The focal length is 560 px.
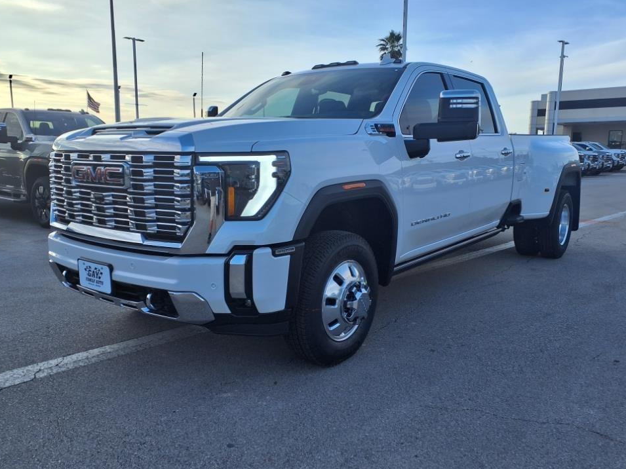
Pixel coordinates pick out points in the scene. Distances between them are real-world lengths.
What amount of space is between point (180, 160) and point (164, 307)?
0.82 m

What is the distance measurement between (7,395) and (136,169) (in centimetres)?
148

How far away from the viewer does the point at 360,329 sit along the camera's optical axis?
12.2 ft

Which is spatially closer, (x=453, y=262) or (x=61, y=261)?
(x=61, y=261)

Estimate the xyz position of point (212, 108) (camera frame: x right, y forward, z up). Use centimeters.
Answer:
(-98, 548, 123)

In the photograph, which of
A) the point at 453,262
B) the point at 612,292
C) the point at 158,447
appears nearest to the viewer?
the point at 158,447

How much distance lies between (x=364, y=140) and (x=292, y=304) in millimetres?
1211

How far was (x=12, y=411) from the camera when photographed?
2.97m

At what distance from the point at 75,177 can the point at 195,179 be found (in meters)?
1.01

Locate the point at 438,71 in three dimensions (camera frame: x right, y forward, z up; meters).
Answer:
(1.07, 4.85, 1.40)

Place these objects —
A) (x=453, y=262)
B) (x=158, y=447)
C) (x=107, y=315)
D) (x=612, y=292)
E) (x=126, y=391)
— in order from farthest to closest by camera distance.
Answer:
(x=453, y=262) > (x=612, y=292) > (x=107, y=315) > (x=126, y=391) > (x=158, y=447)

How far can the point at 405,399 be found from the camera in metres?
3.18

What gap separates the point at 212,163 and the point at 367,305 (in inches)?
56.7

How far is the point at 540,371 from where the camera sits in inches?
141

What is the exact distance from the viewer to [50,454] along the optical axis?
2582 mm

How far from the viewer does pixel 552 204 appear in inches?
262

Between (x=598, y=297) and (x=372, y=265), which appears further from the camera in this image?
(x=598, y=297)

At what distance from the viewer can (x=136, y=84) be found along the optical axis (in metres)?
36.3

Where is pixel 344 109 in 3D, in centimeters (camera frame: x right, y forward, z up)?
(24, 424, 94)

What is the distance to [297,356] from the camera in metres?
3.53

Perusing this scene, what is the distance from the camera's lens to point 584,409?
3.07m

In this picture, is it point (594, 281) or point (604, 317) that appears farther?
point (594, 281)

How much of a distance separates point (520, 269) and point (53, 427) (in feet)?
17.1
